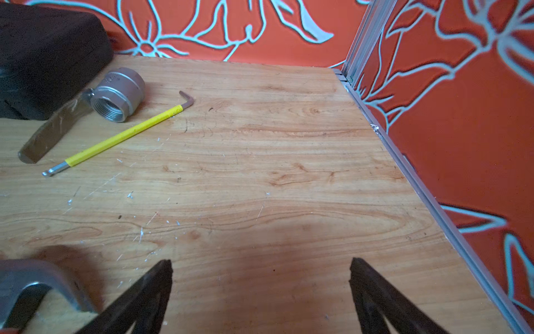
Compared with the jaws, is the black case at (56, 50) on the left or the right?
Left.
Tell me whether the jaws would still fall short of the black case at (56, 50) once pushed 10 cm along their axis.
Yes.
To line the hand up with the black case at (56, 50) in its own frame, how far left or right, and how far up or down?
26.6 cm to the left, then 10.1 cm up.
